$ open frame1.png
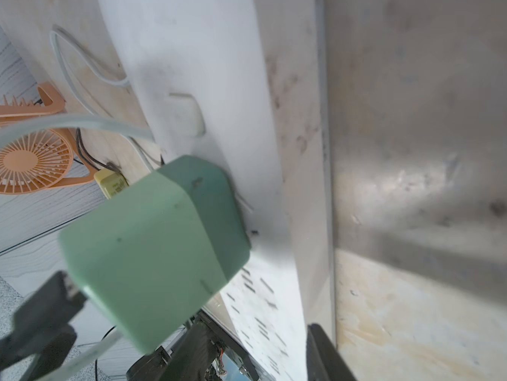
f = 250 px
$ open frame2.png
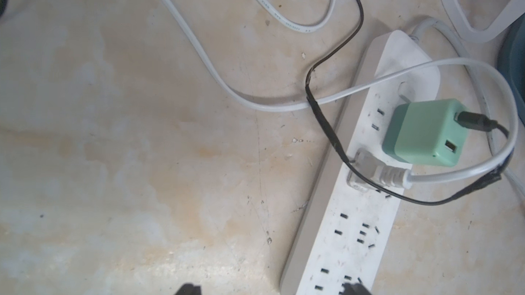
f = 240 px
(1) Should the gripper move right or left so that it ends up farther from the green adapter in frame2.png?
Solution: left
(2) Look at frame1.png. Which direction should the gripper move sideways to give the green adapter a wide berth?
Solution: right
